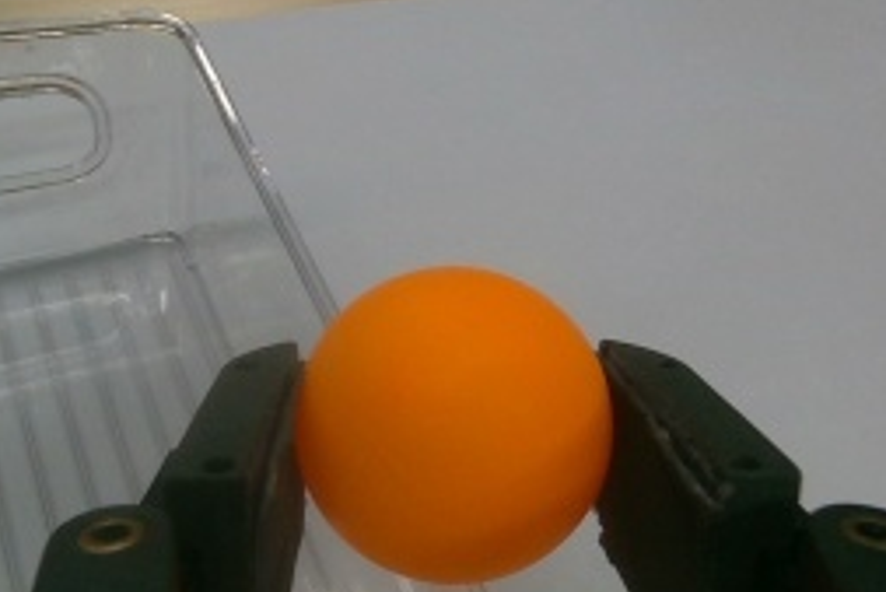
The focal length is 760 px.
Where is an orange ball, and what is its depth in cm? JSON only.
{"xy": [453, 408], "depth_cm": 7.1}
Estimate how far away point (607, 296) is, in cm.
25.7
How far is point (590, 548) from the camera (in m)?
0.202
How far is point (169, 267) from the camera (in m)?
0.230
